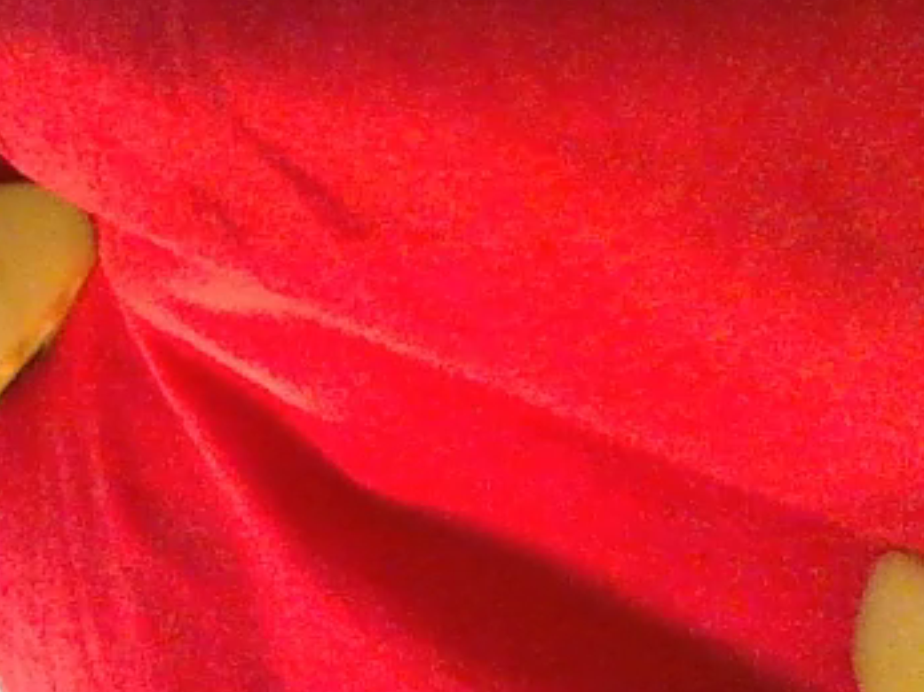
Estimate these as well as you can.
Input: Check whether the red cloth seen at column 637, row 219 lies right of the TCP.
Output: Yes.
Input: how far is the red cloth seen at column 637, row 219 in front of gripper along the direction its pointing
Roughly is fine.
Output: Around 1 cm.
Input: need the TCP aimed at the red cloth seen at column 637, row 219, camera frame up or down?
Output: Up.
